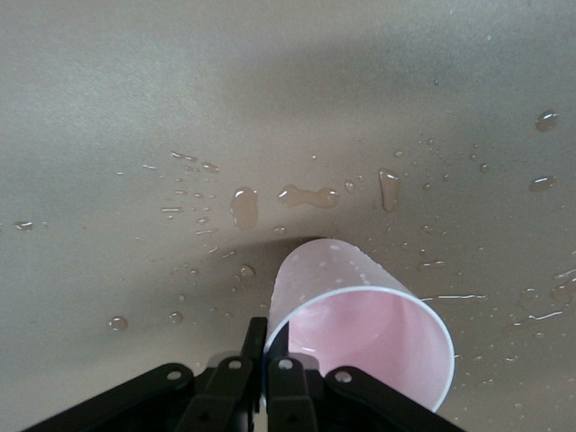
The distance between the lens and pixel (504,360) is 10.0 in.
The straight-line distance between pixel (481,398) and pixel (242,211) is 9.3 in.
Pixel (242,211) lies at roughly 8.0 in from the camera.
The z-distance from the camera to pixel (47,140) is 7.2 in.
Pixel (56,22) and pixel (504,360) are 13.6 in apart.
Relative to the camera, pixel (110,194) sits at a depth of 7.7 in.
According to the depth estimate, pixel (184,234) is 8.1 in from the camera.
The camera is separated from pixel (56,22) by 6.5 in.
